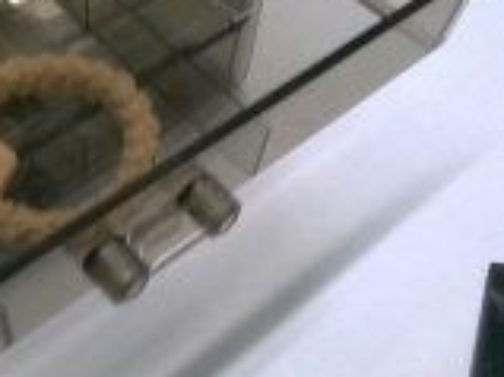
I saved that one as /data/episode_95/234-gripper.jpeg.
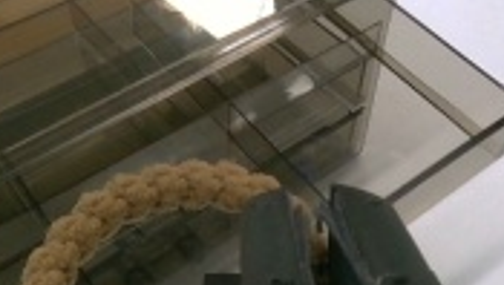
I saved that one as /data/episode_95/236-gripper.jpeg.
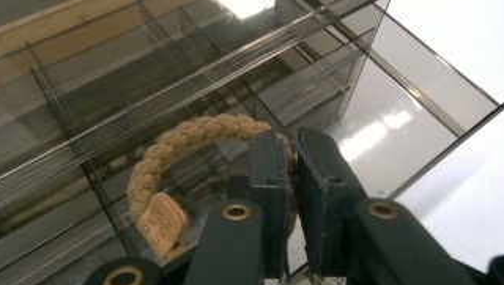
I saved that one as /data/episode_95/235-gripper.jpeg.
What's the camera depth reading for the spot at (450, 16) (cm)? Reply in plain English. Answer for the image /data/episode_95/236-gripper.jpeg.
Around 39.3cm.

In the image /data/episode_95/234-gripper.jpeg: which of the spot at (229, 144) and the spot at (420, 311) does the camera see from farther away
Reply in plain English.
The spot at (420, 311) is the more distant one.

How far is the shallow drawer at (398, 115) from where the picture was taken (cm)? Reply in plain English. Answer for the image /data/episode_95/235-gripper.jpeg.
It's about 24.9cm away.

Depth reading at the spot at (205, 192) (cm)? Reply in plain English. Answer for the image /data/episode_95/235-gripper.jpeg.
Estimated at 20.2cm.

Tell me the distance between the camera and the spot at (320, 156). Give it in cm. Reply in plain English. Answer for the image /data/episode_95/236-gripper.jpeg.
29.1cm from the camera.

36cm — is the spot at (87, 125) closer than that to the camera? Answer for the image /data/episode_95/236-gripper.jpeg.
Yes

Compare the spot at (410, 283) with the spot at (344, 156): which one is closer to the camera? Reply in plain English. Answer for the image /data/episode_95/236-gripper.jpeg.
The closer one is the spot at (410, 283).

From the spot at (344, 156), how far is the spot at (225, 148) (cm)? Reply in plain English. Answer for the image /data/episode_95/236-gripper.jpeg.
9.1cm

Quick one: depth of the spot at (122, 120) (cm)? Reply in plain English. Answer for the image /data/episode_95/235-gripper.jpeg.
That's 12.0cm.

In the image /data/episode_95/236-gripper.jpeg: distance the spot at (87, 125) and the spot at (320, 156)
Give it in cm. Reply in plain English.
roughly 13.2cm

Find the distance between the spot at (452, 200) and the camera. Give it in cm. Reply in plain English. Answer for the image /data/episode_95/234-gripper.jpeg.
That's 27.4cm.

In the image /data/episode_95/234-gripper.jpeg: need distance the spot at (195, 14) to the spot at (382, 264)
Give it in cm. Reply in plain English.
10.7cm or so.

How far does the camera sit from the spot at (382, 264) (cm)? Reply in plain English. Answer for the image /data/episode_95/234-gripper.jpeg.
Estimated at 25.0cm.

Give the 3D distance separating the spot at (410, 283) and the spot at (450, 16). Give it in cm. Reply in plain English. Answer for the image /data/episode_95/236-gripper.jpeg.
That's roughly 34.5cm.

